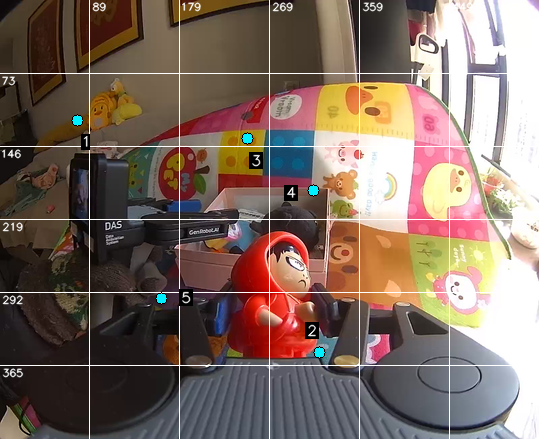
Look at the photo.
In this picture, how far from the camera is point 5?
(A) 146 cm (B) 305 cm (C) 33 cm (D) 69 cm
C
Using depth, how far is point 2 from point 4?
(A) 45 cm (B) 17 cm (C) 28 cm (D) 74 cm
C
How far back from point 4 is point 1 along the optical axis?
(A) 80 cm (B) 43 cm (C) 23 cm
A
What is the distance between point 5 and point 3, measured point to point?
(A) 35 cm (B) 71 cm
A
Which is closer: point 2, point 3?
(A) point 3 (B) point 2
B
